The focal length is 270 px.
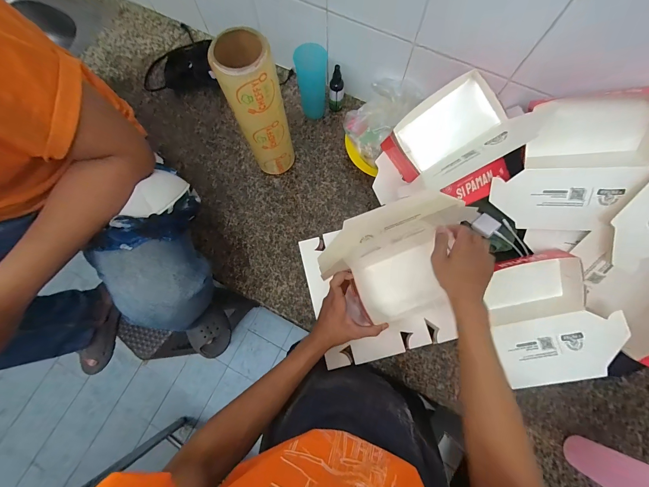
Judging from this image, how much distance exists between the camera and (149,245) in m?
0.441

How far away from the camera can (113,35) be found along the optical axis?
0.830 m

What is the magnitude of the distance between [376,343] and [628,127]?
593mm

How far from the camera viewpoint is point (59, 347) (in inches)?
29.46

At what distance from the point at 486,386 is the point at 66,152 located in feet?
2.118

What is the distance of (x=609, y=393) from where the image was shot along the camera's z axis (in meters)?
0.578

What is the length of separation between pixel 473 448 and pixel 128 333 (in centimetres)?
99.1

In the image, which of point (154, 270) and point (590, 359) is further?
point (590, 359)

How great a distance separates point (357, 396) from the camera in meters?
0.480

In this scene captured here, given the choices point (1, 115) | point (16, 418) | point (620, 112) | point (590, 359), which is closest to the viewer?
point (1, 115)

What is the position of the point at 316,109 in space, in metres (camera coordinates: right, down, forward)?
(-0.021, -0.343, 0.706)

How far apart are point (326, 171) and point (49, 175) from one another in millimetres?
533

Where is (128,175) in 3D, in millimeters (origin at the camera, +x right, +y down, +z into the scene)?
(-326, -114, 458)

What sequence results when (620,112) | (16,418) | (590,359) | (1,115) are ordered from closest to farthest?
(1,115) → (620,112) → (590,359) → (16,418)

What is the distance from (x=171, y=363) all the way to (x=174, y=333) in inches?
24.75

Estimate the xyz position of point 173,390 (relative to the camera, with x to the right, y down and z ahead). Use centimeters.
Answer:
(-74.8, 72.9, 136.3)

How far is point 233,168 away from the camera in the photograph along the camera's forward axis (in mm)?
724

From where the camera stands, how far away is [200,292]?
48.4cm

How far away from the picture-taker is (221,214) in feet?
2.281

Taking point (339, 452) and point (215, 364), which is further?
point (215, 364)

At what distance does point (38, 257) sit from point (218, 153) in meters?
0.454

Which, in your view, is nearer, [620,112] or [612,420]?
[620,112]

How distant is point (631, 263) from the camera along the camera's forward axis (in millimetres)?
510
